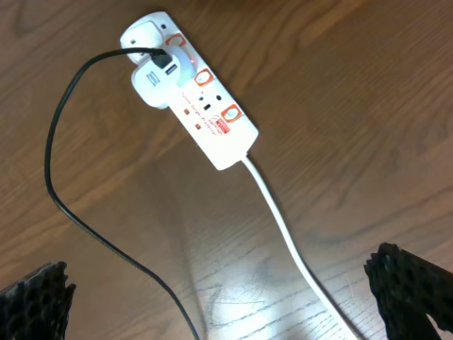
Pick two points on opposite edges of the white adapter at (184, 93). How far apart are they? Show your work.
True span ≈ 20.4 cm
Opposite edges: (131, 25), (237, 161)
Span in the image = sqrt((237 - 131)^2 + (161 - 25)^2) = 172 px
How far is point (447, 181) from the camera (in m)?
0.345
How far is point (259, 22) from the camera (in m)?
0.370
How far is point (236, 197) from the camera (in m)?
0.380
